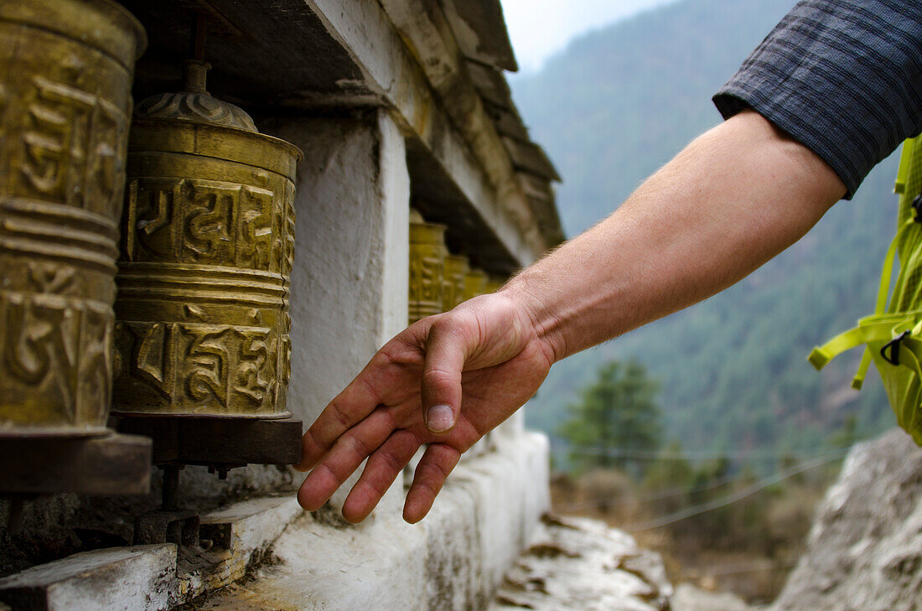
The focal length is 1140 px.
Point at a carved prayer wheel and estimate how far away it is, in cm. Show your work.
Position in the image: (204, 262)
Edge pixels: (204, 64), (204, 415)
Span in the image = 415 - 64 = 351 px
Actual span ~ 24.0 cm
Distance from the camera = focal length * actual span / span in the image = 1140 * 24.0 / 351 = 77.9 cm
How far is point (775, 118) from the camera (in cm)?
84.4
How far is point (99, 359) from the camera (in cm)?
63.5
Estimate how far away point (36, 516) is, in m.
0.85
